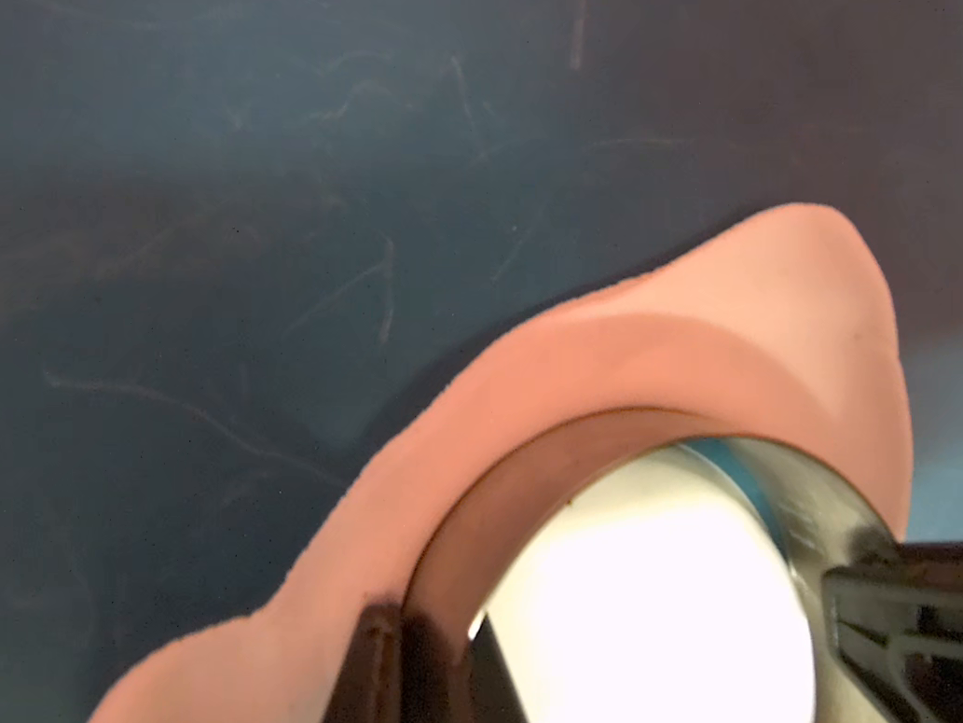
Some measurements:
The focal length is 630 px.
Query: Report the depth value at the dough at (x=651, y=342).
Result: 11.1 cm
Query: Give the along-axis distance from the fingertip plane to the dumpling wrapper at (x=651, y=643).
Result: 0.6 cm
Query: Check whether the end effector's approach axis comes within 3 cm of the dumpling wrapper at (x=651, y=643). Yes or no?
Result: no
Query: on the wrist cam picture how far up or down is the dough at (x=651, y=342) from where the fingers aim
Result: up 2.8 cm
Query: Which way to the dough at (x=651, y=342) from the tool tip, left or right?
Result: right
